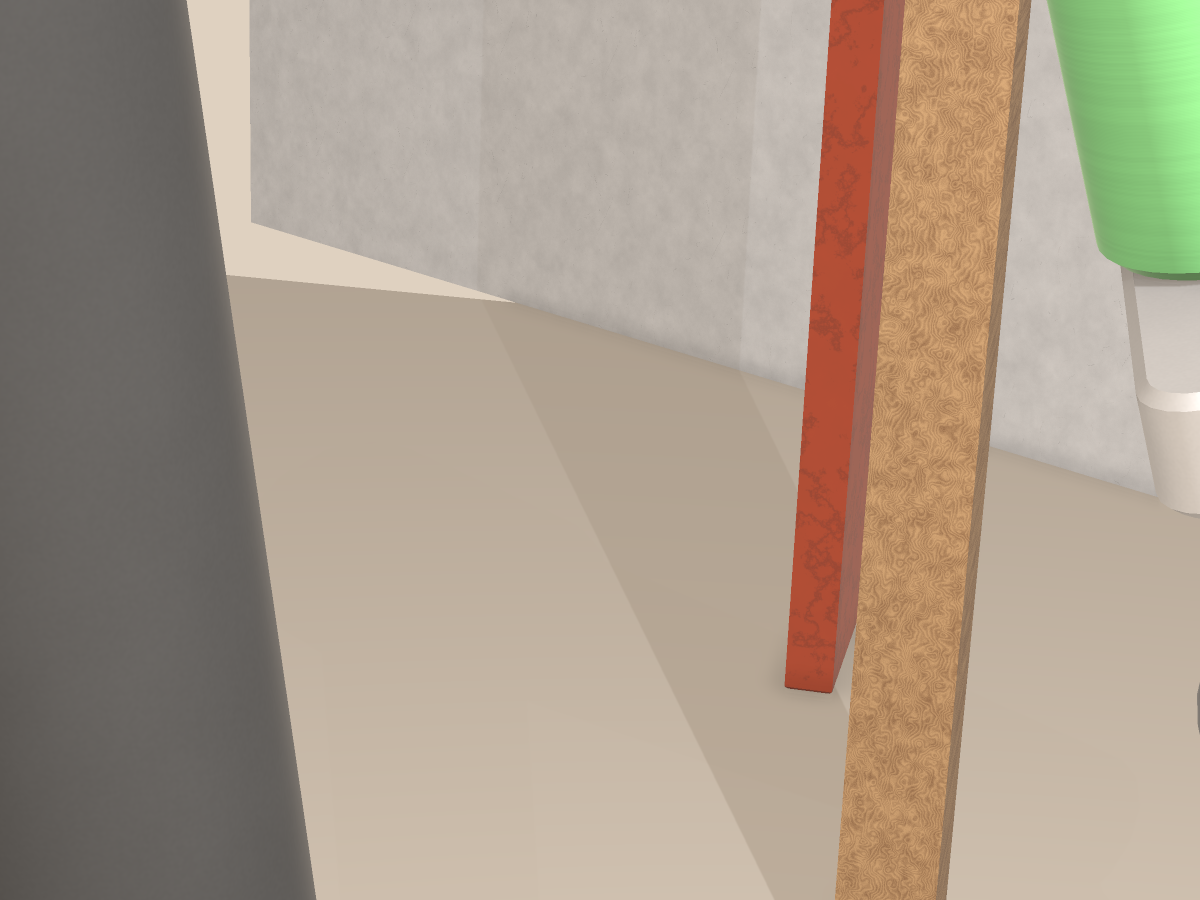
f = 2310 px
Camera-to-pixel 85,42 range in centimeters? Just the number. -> 27
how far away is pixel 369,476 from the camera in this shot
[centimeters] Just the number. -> 385
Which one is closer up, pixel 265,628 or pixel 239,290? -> pixel 265,628
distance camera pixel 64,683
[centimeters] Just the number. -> 29
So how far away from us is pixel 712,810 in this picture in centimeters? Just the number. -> 272
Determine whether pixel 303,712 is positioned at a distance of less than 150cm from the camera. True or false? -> false
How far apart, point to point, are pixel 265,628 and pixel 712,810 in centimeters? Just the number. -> 245
